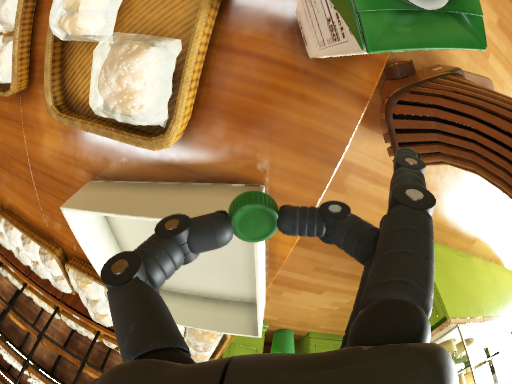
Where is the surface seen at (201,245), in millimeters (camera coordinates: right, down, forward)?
(-26, 26, 108)

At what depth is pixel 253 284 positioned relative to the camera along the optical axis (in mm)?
493

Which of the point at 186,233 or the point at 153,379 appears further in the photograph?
the point at 186,233

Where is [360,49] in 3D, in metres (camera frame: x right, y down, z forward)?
(0.043, -0.058, 0.076)

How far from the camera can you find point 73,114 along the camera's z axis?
308 mm

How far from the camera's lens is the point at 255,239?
0.121 m

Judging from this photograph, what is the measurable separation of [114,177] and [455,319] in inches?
58.24

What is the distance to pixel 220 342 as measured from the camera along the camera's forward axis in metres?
0.724

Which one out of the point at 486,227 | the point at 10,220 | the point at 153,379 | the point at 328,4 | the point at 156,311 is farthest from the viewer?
the point at 486,227

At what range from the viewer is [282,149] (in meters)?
0.328

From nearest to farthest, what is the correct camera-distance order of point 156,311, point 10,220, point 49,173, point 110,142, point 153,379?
point 153,379, point 156,311, point 110,142, point 49,173, point 10,220

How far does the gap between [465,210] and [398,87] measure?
3.770ft

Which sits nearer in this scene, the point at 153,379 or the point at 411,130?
the point at 153,379

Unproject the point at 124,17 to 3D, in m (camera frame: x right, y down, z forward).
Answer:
(-0.190, -0.252, 0.232)

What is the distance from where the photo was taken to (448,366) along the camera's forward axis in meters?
0.022

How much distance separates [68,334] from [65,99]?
8.638 feet

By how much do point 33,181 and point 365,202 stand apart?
1.460 m

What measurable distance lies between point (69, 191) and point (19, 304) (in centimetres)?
280.5

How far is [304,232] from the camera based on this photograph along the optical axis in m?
0.110

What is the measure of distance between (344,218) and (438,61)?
123.8 centimetres

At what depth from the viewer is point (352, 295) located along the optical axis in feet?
5.540

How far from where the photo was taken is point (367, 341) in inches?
1.36

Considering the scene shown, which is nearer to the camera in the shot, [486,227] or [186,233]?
[186,233]
